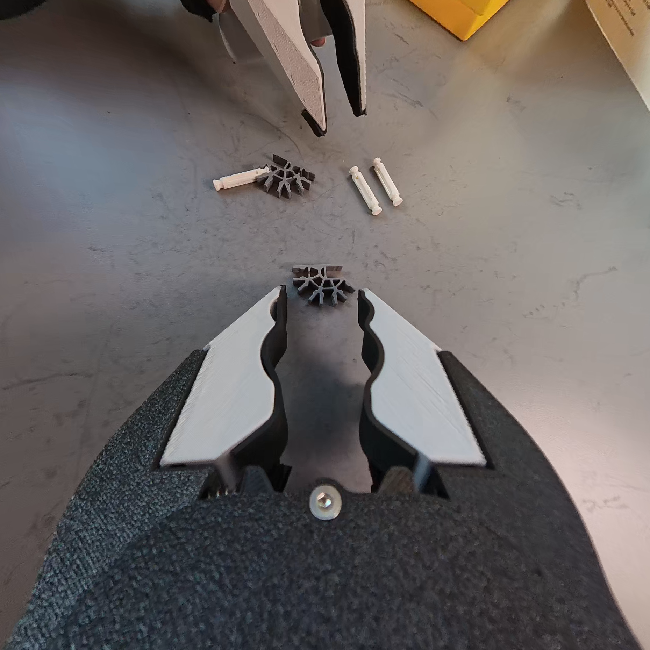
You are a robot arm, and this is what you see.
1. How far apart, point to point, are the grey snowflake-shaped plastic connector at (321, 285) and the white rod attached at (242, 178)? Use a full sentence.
Measured in 3D, the distance from the grey snowflake-shaped plastic connector at (321, 285) to the white rod attached at (242, 178) is 7.9 centimetres.
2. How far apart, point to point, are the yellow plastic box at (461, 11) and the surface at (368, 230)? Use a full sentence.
Measured in 3D, the distance from the yellow plastic box at (461, 11) to the surface at (368, 230) is 18.7 centimetres.
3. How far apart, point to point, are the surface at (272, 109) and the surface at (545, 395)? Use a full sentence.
Measured in 3D, the distance from the surface at (272, 109) to the surface at (545, 395) is 24.5 centimetres.
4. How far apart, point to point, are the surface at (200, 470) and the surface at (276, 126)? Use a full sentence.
Measured in 3D, the distance from the surface at (200, 470) to the surface at (276, 126) is 19.9 centimetres.
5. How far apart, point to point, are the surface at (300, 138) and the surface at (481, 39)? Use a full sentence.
Measured in 3D, the distance from the surface at (300, 138) to the surface at (481, 39) is 18.6 centimetres.
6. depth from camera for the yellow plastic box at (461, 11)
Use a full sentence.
From where the picture was taken, the yellow plastic box at (461, 11) is about 20.2 centimetres away.
